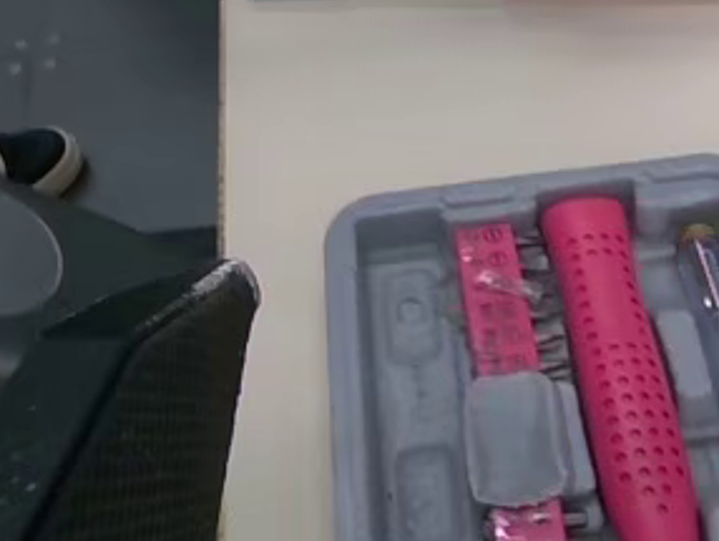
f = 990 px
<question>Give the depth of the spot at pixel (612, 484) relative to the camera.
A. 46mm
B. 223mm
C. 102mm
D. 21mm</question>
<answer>B. 223mm</answer>
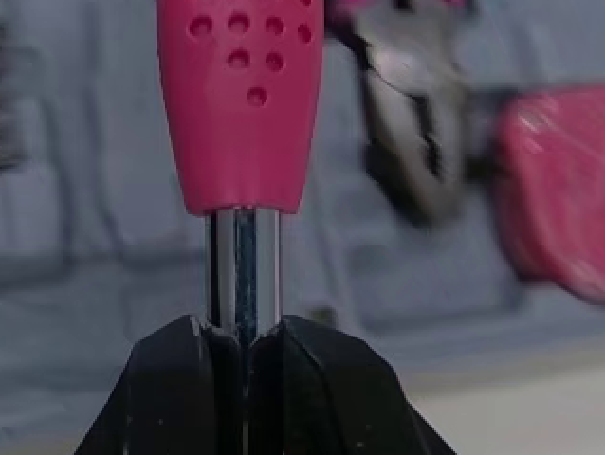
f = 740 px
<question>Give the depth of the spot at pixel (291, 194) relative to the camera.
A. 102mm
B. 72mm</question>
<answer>A. 102mm</answer>
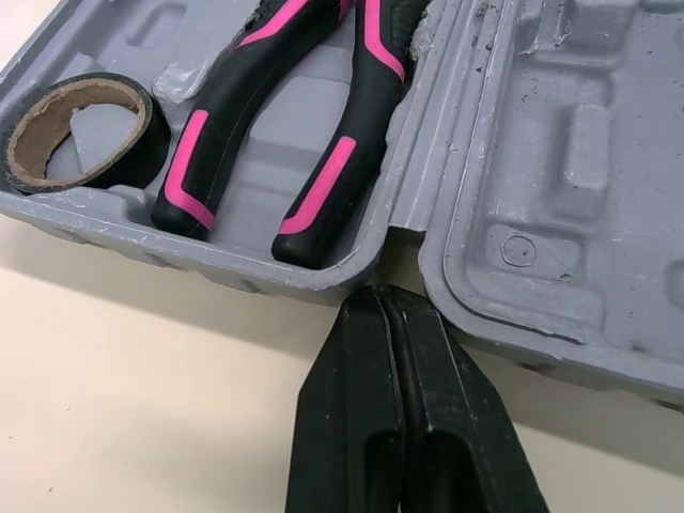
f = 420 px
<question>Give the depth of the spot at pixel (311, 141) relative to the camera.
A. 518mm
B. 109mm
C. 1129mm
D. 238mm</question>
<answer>B. 109mm</answer>
